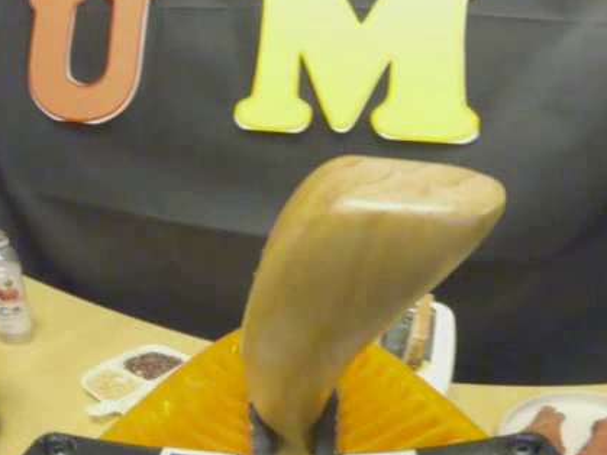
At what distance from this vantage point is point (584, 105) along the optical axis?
55.6 cm

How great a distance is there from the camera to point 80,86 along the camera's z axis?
75.8 cm

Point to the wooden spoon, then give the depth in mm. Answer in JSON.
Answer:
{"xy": [358, 264], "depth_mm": 82}

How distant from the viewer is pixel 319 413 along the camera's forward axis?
103mm

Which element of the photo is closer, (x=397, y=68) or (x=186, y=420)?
(x=186, y=420)

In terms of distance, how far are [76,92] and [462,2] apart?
2.293 ft

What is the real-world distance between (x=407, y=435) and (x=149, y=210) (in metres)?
0.73

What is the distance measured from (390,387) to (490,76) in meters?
0.61

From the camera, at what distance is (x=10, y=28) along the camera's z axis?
2.524 ft

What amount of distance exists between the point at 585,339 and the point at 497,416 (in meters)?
0.24

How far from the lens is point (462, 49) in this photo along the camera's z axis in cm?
60.2

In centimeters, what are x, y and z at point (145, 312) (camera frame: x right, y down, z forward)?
(-28.5, 18.6, 81.6)

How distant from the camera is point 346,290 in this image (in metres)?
0.09

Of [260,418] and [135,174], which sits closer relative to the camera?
[260,418]

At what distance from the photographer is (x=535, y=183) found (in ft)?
1.98

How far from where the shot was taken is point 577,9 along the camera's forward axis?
53.2 centimetres

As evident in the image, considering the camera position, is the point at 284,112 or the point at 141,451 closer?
the point at 141,451

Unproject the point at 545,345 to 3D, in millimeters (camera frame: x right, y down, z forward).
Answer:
(387, 235, 669)
